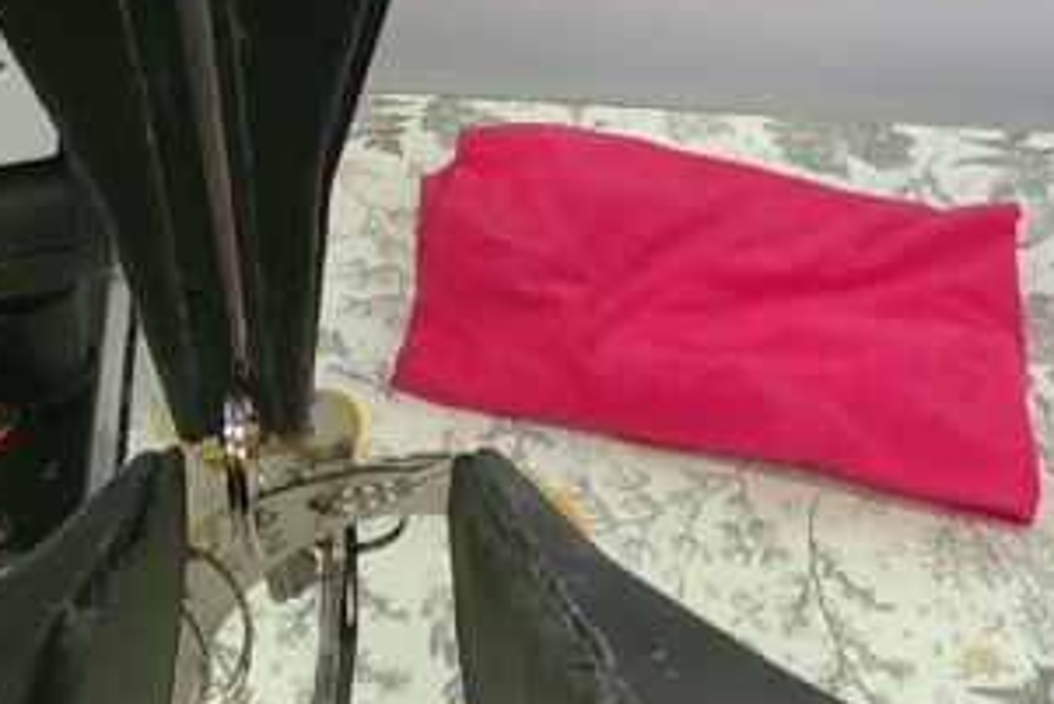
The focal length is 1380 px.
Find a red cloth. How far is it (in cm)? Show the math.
Location: (632, 288)
Edge pixels: (418, 259), (1026, 365)
Size in pixels = √((1026 - 418)² + (365 - 259)²) = 617 px
True size ≈ 29.5 cm
Depth = focal length · true size / size in pixels = 1380 · 29.5 / 617 = 66.0 cm
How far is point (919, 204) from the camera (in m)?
0.727
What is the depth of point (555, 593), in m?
0.100
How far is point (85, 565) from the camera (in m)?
0.106
